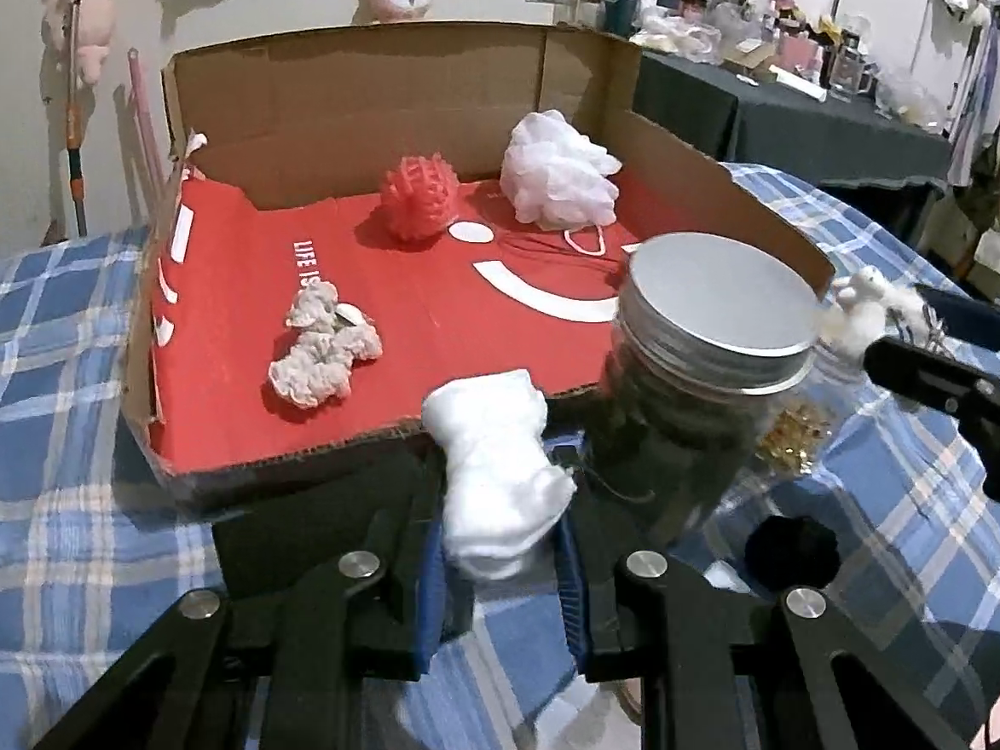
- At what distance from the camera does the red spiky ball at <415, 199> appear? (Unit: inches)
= 12.7
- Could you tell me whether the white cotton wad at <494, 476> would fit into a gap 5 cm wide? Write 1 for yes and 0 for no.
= 1
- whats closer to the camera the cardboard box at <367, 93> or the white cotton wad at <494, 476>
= white cotton wad
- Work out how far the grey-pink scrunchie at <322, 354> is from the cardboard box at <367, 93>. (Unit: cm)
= 21.6
